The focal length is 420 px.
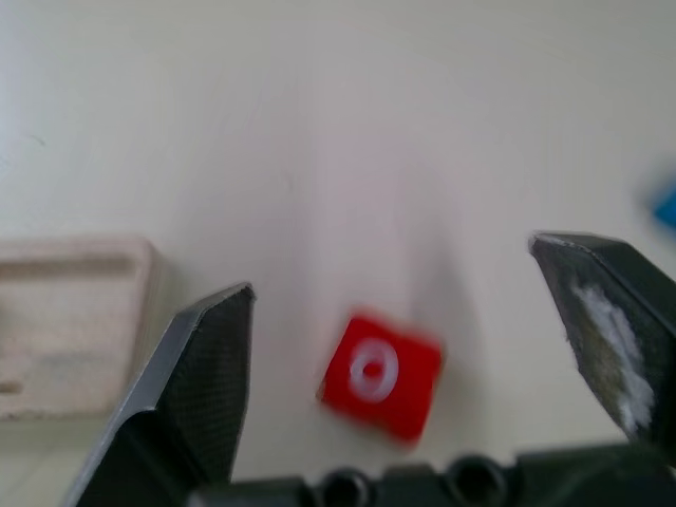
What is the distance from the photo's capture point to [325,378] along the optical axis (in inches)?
4.49

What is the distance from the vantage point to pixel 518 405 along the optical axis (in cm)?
11.9

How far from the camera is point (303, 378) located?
0.114 meters

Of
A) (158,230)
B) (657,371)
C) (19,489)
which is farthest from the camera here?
(158,230)

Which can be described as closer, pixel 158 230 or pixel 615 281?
pixel 615 281

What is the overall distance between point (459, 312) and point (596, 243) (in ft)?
0.190

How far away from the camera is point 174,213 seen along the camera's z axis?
0.135 meters

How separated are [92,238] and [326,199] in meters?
0.076

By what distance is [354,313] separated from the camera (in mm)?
126

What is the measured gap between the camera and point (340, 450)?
0.107m

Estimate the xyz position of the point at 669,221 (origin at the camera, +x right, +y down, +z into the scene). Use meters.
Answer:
(0.126, -0.012, 0.155)

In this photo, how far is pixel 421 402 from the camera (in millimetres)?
112

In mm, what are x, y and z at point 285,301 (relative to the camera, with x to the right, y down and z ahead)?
(-14, 15, 126)

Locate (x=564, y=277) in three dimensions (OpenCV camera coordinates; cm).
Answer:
(4.8, 0.5, 8.6)

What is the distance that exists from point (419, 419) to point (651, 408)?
0.185 ft

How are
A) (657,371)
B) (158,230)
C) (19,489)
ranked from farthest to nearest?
1. (158,230)
2. (19,489)
3. (657,371)

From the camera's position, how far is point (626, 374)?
0.227 ft

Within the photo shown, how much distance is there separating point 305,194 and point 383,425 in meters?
0.079

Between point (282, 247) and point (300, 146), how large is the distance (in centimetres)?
4.3

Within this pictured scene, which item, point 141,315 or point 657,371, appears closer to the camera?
point 657,371

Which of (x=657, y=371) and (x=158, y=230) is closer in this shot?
(x=657, y=371)

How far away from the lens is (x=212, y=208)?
0.455 feet
